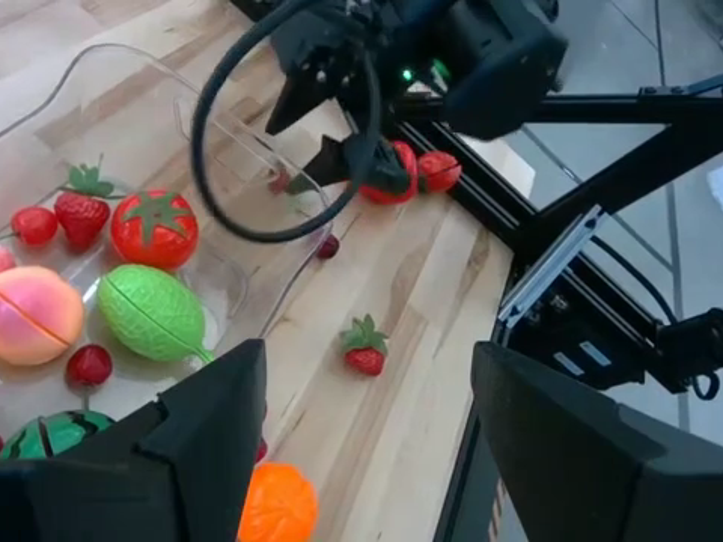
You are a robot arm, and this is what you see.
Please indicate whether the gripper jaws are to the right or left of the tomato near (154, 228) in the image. right
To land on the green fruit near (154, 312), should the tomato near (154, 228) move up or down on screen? down
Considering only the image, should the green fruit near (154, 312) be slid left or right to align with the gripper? right
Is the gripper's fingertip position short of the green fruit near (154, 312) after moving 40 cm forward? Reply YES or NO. NO
